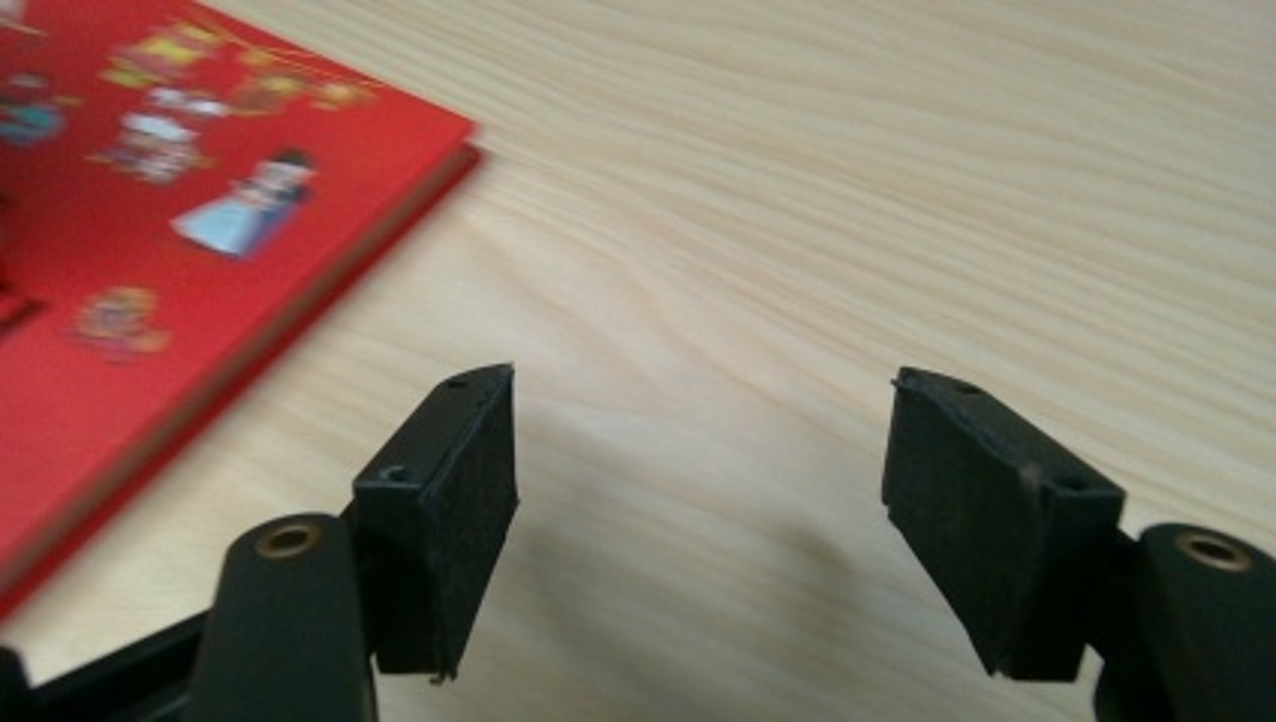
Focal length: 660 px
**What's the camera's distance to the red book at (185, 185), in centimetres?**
Around 13.4cm.

